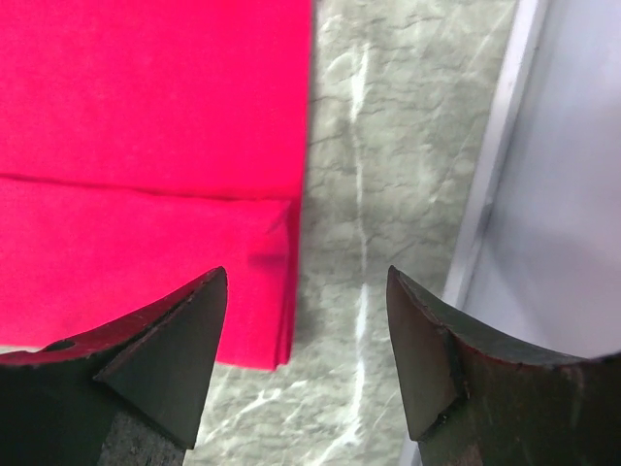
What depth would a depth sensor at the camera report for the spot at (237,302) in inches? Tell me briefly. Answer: Estimated at 7.3 in.
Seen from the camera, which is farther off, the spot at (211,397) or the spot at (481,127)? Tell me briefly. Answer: The spot at (211,397) is farther.
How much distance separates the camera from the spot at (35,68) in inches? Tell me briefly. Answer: 6.2 in, roughly.
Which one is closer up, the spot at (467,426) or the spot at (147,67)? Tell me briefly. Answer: Should be the spot at (467,426).
